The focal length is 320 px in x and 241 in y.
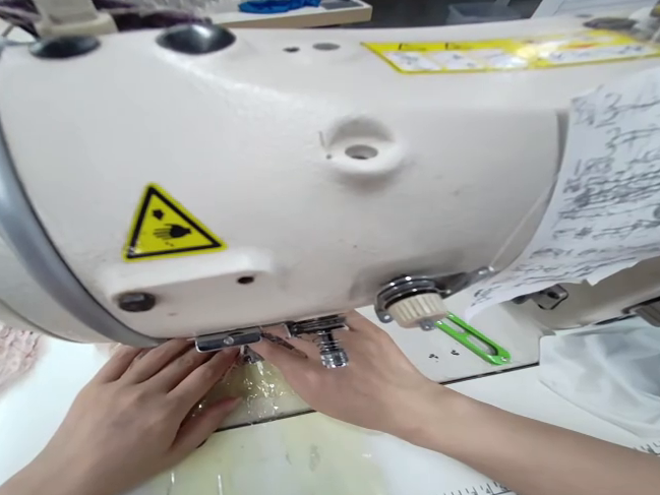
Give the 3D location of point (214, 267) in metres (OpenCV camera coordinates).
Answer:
(-0.026, 0.006, 0.069)

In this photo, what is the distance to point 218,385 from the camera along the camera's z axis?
22.8 cm

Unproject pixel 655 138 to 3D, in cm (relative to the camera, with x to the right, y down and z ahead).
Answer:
(7.3, -3.1, 9.2)

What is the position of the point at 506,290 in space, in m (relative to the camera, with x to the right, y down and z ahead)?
(0.071, 0.024, 0.142)

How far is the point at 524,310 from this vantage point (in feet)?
1.017

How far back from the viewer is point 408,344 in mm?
276

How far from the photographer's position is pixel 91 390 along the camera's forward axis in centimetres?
18.1

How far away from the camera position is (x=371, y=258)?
0.281ft

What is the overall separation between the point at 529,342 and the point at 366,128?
302 millimetres

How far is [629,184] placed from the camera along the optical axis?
9.5cm

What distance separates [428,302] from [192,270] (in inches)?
2.46

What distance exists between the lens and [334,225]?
3.03 inches

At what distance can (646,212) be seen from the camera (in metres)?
0.103

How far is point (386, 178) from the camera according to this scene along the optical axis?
0.075 meters

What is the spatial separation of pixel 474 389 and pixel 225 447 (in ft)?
0.657
